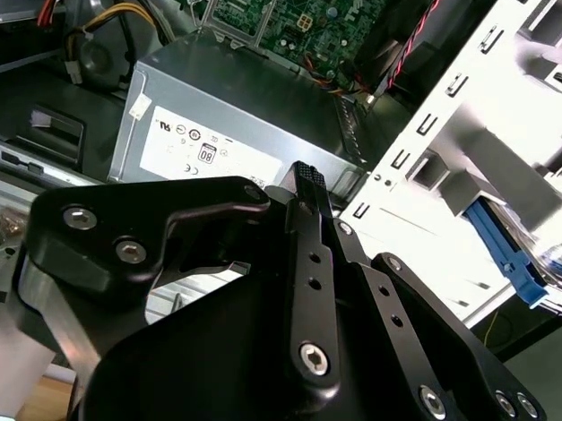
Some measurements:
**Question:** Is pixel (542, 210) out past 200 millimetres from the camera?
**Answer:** Yes.

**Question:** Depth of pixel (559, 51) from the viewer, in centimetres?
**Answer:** 30.3 centimetres.

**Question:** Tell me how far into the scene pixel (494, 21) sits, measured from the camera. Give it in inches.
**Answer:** 5.9 inches.

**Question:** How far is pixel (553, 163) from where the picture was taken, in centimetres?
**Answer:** 36.1 centimetres.

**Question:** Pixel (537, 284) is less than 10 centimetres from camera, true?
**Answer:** No.

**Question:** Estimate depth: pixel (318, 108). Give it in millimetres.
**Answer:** 264 millimetres.

